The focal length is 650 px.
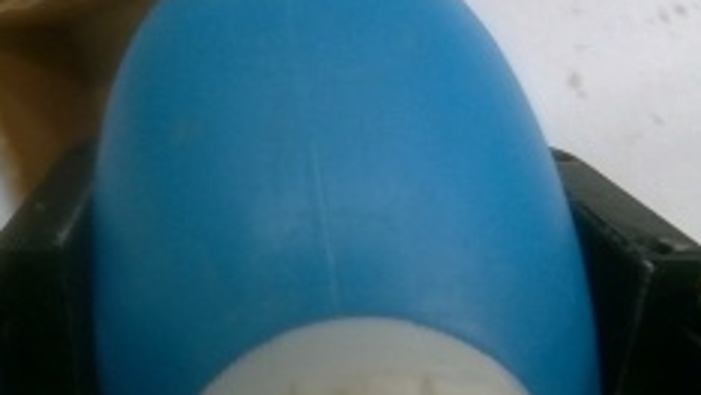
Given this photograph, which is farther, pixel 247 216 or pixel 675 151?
pixel 675 151

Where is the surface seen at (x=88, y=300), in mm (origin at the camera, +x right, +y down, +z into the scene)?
(-32, 13, 76)

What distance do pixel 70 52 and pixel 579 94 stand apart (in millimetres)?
311

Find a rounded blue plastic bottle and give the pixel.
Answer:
(328, 204)

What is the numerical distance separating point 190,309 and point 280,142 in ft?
0.07

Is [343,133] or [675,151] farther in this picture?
[675,151]

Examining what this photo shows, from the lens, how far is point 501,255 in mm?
74

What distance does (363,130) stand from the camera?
7.3 centimetres

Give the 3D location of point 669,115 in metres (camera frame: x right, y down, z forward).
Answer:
(0.197, -0.052, 0.438)

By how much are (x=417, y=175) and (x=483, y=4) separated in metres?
0.36

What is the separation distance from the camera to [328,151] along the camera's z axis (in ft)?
0.24

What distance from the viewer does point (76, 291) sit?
2.87 inches

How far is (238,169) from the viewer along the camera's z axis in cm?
7.1

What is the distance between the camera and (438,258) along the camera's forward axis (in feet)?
0.23

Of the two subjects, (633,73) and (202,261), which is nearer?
(202,261)

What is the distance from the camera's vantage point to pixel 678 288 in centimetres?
7.9

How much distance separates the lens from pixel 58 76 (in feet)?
1.06
